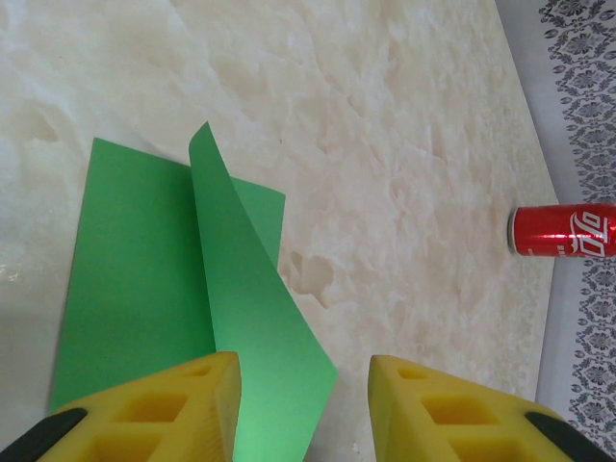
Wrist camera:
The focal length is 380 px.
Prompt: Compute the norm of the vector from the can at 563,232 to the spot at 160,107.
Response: Just about 473 millimeters.

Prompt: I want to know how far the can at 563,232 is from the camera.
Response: I'd say 446 millimeters.

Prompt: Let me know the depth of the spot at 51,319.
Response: Roughly 130 millimeters from the viewpoint.

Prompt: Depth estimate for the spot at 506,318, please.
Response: Close to 498 millimeters.

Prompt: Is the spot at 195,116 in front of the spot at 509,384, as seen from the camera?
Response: yes

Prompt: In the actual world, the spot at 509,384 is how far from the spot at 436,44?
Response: 445 millimeters

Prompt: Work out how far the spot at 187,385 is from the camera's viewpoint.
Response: It's about 74 millimeters away.

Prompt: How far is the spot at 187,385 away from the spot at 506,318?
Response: About 523 millimeters apart.

